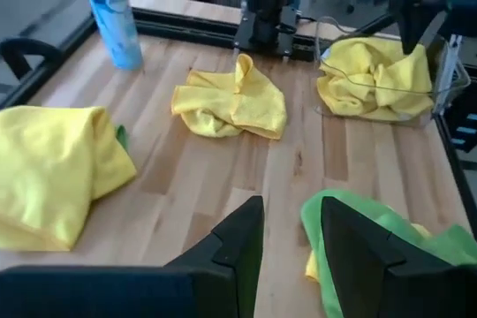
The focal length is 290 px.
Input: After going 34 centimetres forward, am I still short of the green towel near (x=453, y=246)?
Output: No.
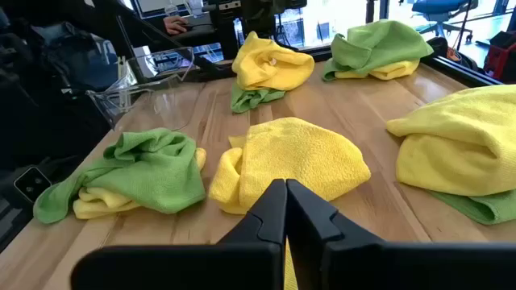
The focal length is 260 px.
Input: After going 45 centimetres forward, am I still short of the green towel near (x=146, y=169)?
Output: No.
